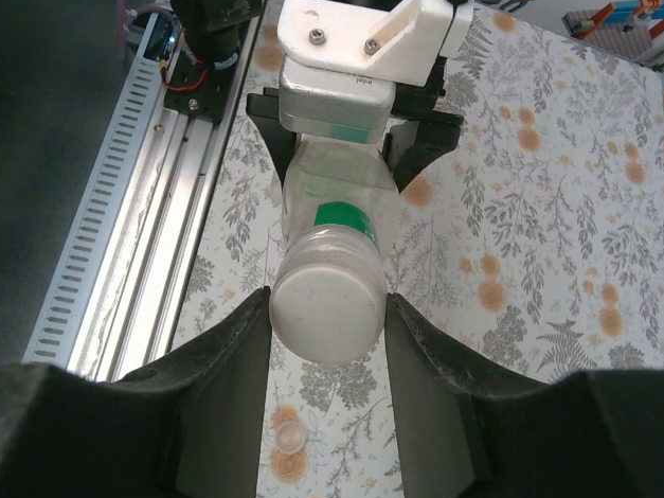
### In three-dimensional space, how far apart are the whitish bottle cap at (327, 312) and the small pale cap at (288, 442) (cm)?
Approximately 36.7 centimeters

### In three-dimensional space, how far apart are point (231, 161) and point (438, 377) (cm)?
Approximately 47.8 centimeters

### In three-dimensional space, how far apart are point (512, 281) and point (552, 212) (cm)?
Approximately 13.6 centimeters

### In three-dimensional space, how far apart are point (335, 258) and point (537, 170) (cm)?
Approximately 59.3 centimeters

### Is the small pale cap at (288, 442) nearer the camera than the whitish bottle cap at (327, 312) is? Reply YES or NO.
NO

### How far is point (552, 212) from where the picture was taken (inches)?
Approximately 24.2 inches

